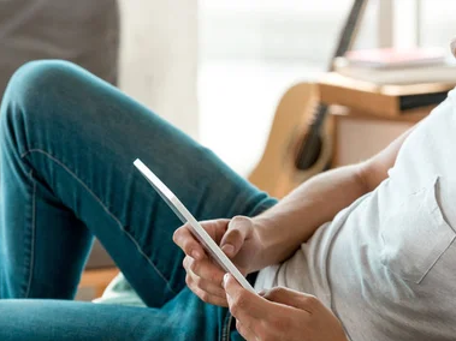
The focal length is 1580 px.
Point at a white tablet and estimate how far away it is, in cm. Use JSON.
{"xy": [193, 225], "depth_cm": 196.1}
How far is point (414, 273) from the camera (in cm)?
204.7
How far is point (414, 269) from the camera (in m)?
2.047
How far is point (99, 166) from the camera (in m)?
2.388
